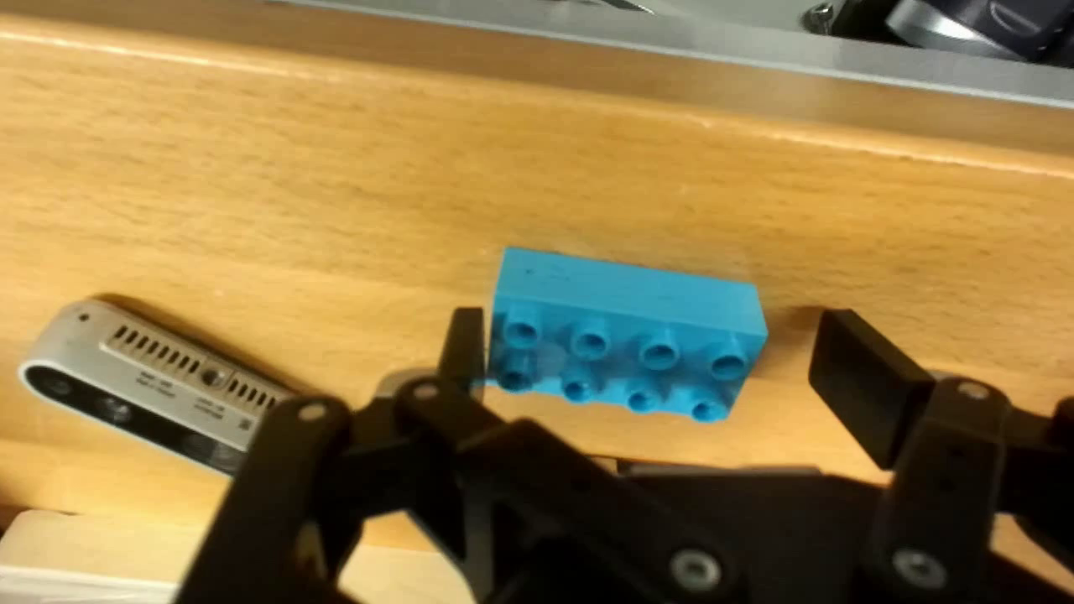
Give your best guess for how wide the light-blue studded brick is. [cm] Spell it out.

Four centimetres.

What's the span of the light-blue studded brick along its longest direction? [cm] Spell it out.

Six centimetres.

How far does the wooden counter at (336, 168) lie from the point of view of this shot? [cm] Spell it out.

Fifteen centimetres.

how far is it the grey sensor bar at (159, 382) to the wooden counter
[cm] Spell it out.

Nine centimetres.

